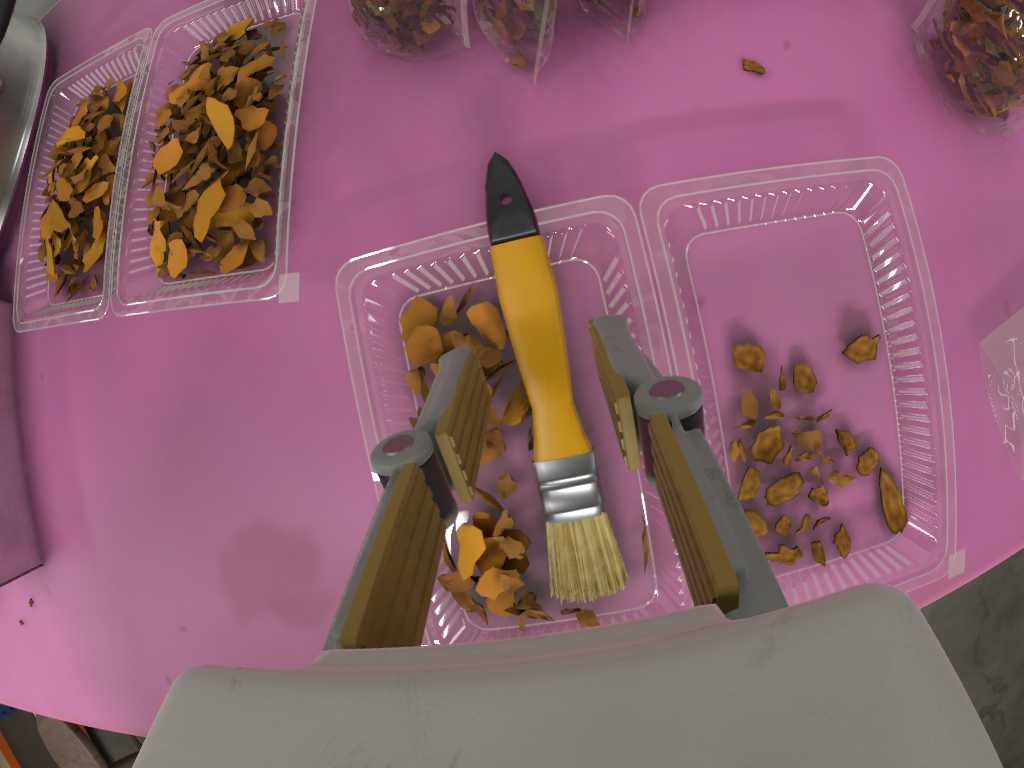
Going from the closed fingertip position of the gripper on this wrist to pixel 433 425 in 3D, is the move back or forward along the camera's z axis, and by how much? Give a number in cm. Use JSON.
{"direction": "back", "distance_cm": 2.9}

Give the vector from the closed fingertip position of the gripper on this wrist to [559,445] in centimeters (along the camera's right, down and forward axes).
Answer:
(1.1, 2.5, 4.6)

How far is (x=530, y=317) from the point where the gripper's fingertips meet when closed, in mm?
48

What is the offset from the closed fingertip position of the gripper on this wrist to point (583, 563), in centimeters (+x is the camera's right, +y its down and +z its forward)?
(2.3, 8.0, 5.3)

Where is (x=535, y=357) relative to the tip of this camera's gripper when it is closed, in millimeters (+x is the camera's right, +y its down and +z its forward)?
(1, -11, 41)

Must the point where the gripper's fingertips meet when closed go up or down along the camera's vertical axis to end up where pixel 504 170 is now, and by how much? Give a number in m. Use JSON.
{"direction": "up", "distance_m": 0.088}

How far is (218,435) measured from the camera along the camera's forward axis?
27.0cm

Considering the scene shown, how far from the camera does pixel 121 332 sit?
0.280m

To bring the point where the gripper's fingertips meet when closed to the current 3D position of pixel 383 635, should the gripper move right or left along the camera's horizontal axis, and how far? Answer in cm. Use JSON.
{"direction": "left", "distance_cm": 3.3}

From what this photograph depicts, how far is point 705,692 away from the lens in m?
0.041

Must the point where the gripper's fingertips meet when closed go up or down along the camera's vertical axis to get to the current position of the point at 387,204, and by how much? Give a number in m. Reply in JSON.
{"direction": "up", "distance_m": 0.091}

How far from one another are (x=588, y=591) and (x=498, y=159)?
194mm

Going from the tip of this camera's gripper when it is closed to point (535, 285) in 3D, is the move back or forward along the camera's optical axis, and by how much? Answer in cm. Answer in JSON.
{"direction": "forward", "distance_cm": 3.7}

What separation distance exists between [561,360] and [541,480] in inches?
2.05

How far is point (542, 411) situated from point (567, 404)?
1.1 cm

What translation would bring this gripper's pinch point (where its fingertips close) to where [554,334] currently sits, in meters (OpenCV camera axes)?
(0.008, -0.021, 0.039)

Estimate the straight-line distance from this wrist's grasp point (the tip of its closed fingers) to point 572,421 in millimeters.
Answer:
50

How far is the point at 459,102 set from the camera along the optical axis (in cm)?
24.3

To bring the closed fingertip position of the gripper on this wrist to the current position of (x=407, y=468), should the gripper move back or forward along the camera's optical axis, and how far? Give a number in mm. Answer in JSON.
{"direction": "back", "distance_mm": 48}

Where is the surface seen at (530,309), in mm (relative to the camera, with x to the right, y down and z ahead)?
(7, -30, 211)
